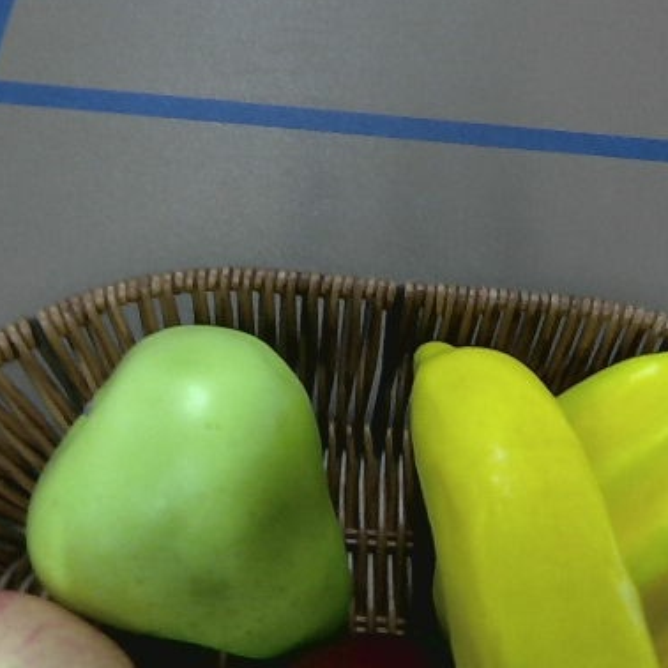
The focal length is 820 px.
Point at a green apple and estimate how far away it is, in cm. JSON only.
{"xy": [182, 518], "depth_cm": 18.0}
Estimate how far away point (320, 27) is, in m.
0.328
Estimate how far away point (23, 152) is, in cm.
29.3
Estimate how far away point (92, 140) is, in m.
0.297
